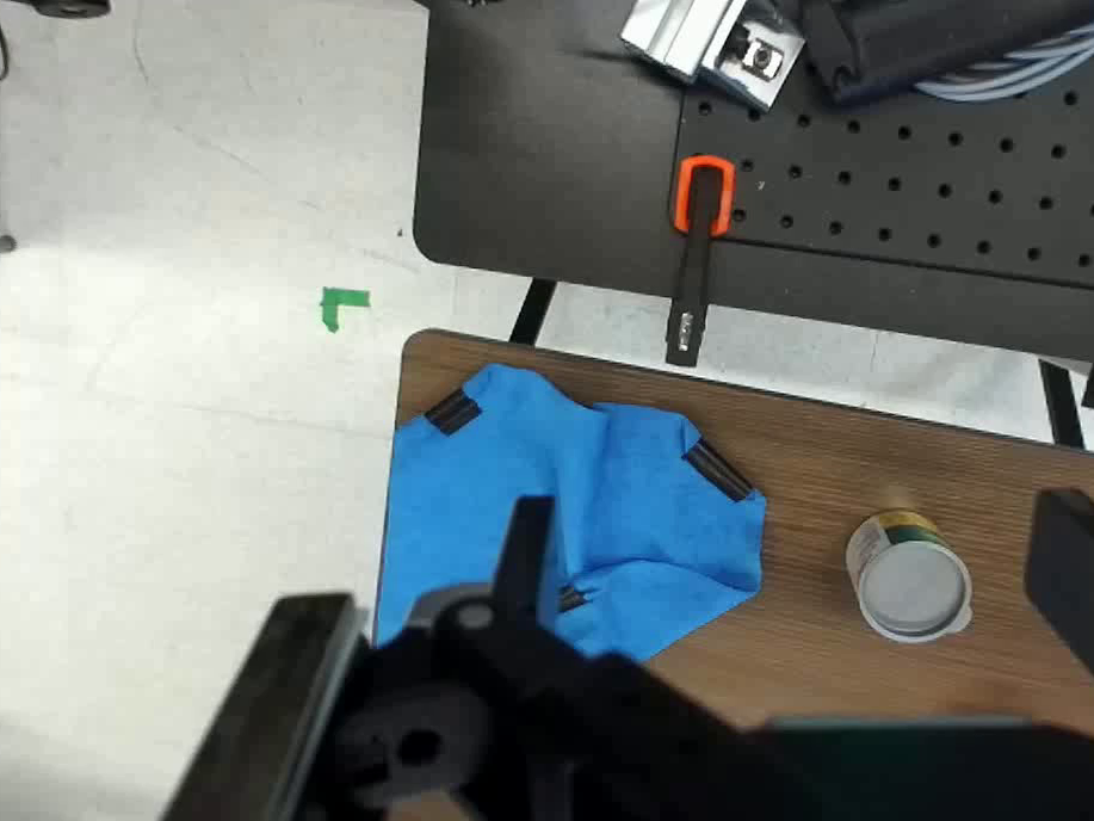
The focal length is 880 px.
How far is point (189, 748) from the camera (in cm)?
148.5
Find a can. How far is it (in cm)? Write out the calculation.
Location: (912, 586)
Edge pixels: (887, 508), (930, 640)
Size in the image = sqrt((930 - 887)^2 + (640 - 508)^2) = 139 px
Physical size ≈ 8.5 cm
Depth = focal length * physical size / size in the image = 880 * 8.5 / 139 = 53.8 cm
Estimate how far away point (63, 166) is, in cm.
124.4
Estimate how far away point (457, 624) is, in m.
0.111
